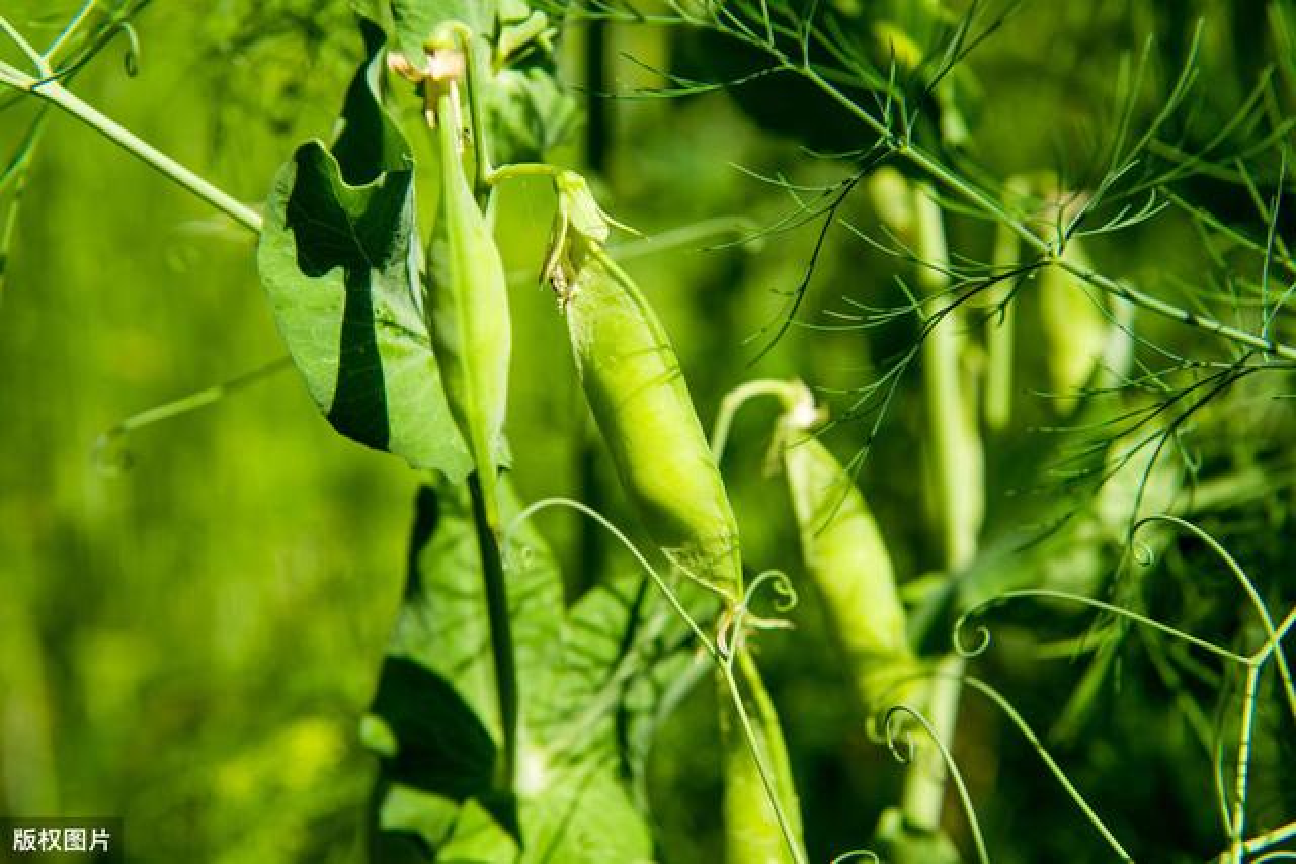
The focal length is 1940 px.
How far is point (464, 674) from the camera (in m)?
0.394
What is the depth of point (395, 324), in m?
0.339
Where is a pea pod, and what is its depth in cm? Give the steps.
Location: (466, 304)
Edge pixels: (450, 81), (491, 514)
Apparent span = √((491 − 450)² + (514 − 81)²) = 435 px
Actual span ≈ 6.9 cm
Distance = focal length × actual span / apparent span = 1940 × 6.9 / 435 = 30.8 cm
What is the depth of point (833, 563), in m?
0.378
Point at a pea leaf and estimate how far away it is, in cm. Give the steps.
Location: (359, 284)
Edge pixels: (367, 25), (387, 450)
Apparent span = √((387 − 367)² + (450 − 25)²) = 425 px
Actual span ≈ 7.3 cm
Distance = focal length × actual span / apparent span = 1940 × 7.3 / 425 = 33.3 cm
